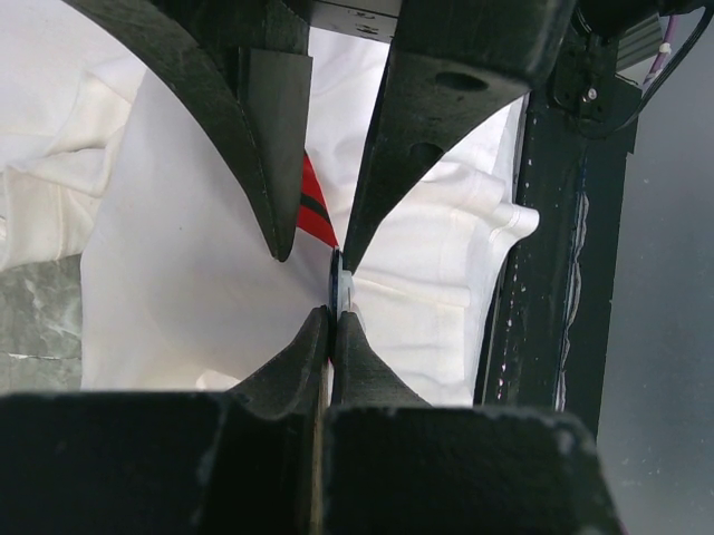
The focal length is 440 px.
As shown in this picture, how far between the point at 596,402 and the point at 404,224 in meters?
0.258

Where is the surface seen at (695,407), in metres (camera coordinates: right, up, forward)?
(0.363, -0.146, 0.461)

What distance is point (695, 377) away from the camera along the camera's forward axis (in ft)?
1.511

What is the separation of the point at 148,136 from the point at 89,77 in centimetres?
8.9

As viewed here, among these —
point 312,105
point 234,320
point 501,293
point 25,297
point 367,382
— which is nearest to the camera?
point 367,382

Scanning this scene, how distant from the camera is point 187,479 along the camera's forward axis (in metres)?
0.030

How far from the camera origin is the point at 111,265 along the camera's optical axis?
0.202 meters

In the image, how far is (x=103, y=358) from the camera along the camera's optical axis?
212mm

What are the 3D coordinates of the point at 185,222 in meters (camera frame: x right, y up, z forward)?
(-0.076, 0.021, 0.195)

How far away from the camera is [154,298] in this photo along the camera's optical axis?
0.653 feet

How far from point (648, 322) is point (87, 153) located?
49.9cm

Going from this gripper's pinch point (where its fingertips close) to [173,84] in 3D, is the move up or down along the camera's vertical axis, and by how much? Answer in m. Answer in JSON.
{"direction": "up", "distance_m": 0.056}

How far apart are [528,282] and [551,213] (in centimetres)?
6.7

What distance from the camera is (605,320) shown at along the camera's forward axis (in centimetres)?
41.0

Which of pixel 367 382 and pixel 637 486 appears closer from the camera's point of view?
pixel 367 382

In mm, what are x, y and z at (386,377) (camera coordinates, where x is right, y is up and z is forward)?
(6, -22, 89)

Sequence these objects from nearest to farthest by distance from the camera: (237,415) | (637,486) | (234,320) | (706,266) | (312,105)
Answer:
(237,415), (234,320), (312,105), (637,486), (706,266)

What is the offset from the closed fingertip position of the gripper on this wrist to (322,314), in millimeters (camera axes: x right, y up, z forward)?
(-4, 4, -13)

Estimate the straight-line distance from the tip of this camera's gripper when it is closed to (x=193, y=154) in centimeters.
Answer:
10.5

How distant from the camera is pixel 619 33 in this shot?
38.6cm

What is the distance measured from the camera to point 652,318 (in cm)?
43.7

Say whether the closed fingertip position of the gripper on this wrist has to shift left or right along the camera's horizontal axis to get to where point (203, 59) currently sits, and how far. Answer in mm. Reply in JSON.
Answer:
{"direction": "left", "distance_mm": 21}

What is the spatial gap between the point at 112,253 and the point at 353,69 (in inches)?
8.30

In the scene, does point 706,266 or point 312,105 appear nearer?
point 312,105

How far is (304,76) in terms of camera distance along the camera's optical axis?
0.424 ft

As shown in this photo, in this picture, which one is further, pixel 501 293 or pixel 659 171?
pixel 659 171

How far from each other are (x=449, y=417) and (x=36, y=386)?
30.2cm
